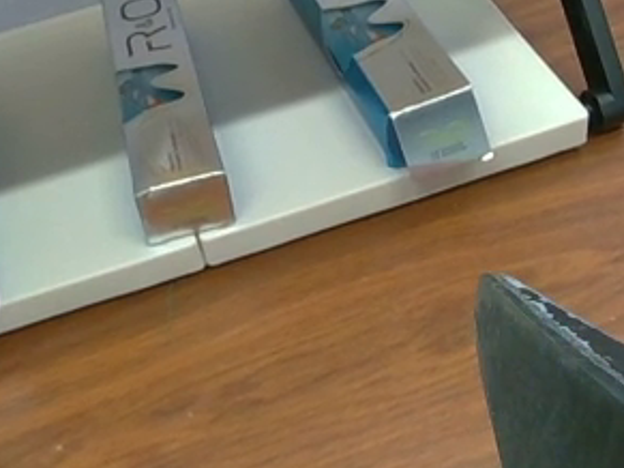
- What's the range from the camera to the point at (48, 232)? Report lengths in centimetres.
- 45.9 centimetres
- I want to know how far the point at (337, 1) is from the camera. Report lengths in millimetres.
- 498 millimetres
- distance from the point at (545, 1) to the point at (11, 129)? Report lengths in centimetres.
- 37.2 centimetres
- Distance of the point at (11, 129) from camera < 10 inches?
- No
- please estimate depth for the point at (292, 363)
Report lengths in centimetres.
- 42.4 centimetres
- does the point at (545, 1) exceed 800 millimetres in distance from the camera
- No
